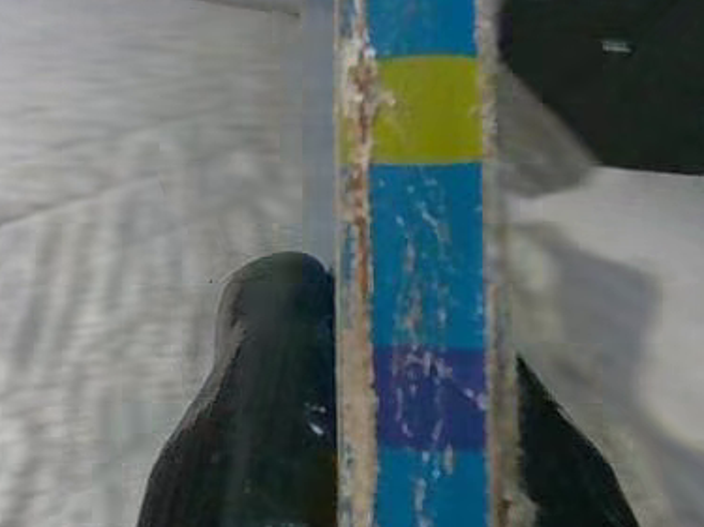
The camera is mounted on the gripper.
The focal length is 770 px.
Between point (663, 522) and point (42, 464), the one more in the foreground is point (42, 464).
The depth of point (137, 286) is 69.7cm.
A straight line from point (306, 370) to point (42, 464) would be 50.6cm long.
